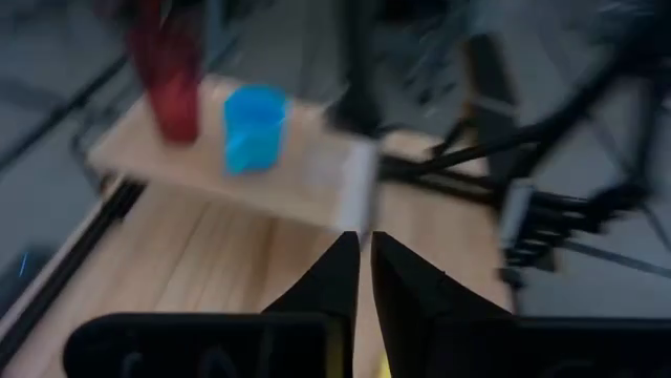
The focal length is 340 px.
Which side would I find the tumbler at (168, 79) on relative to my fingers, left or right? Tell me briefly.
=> Left.
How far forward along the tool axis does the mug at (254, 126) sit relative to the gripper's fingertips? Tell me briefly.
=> Around 0.333m to go.
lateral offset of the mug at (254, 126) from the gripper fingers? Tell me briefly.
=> Should be 0.116m left.
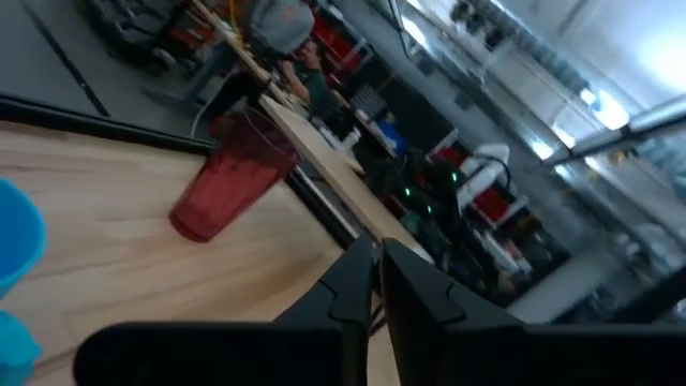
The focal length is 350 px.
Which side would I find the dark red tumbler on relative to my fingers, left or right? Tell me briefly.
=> Left.
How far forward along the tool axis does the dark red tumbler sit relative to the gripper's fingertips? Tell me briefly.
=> Around 0.279m to go.
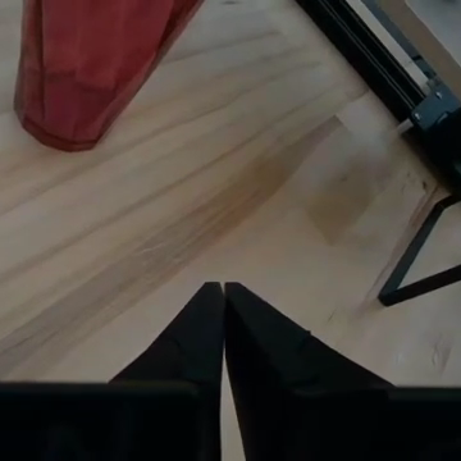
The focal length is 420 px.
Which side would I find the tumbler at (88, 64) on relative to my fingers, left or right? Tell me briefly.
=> Left.
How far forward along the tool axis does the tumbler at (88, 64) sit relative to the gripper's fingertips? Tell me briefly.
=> Around 0.129m to go.
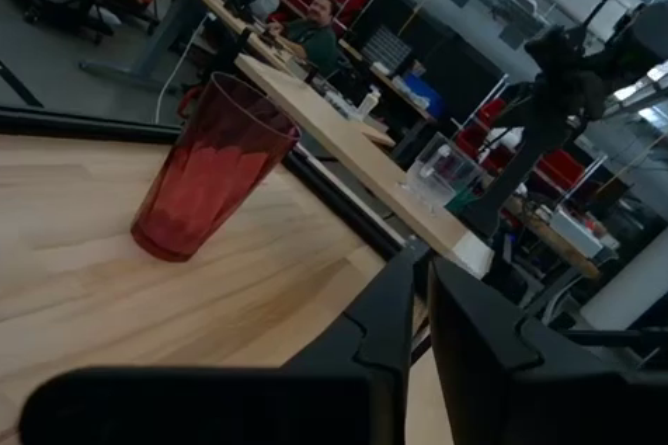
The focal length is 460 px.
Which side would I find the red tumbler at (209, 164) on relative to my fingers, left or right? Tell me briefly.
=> Left.
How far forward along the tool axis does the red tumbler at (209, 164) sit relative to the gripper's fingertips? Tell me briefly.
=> Around 0.267m to go.
